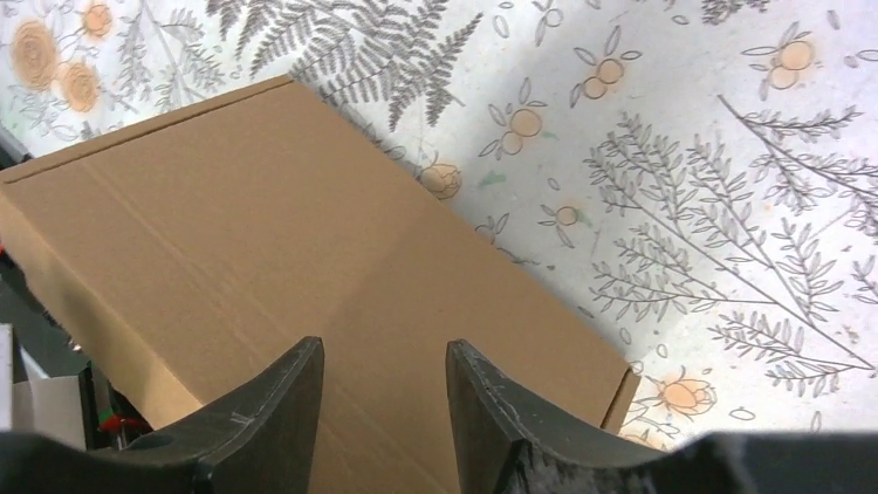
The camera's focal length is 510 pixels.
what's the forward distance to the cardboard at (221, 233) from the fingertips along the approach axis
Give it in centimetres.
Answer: Roughly 4.1 cm.
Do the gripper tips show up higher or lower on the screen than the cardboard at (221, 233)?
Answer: In the picture, the gripper tips appear lower than the cardboard at (221, 233).
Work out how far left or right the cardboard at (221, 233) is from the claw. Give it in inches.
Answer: Roughly 2.2 in left for the cardboard at (221, 233).
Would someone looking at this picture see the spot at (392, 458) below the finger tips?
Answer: Yes.
